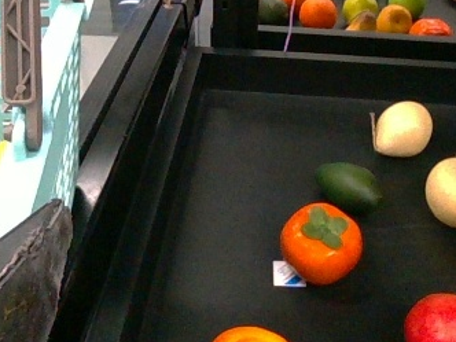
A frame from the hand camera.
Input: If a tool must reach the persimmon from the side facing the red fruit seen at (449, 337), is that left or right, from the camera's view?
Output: right
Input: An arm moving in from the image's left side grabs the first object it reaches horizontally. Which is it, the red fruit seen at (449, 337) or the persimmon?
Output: the persimmon
